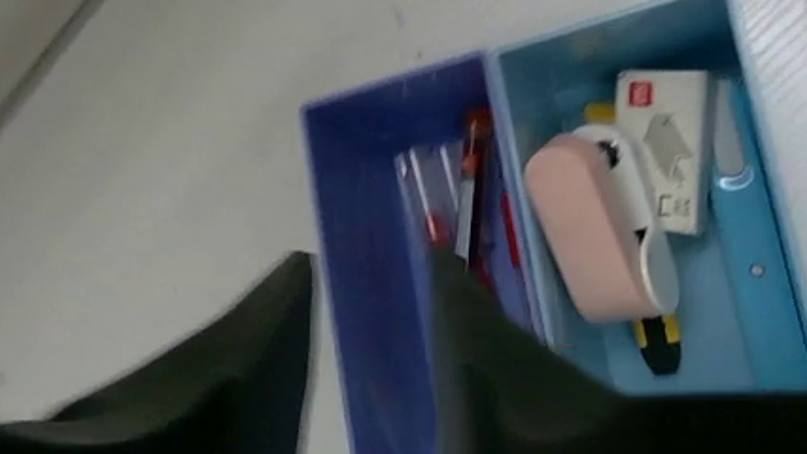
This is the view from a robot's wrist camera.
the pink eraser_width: 2.7 cm
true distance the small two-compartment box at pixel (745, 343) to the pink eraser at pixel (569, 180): 9.7 cm
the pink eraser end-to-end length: 6.1 cm
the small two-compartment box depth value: 26.3 cm
